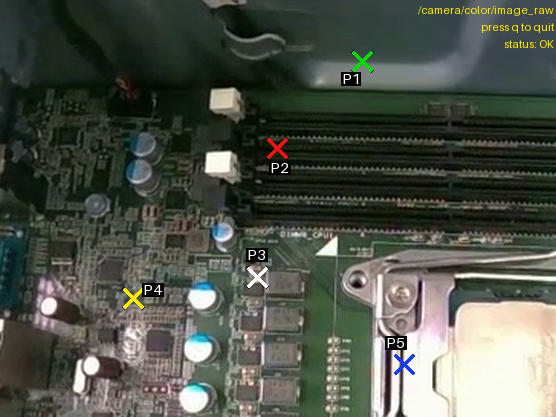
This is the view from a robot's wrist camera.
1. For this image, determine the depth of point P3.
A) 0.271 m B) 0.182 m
B
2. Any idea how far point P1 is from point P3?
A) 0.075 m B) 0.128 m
A
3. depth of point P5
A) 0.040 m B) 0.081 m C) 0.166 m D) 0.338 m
C
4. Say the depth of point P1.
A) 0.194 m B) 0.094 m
A
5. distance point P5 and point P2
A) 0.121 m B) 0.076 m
B
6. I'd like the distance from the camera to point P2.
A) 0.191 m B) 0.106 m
A
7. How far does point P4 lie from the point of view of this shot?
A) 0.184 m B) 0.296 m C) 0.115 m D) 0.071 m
A
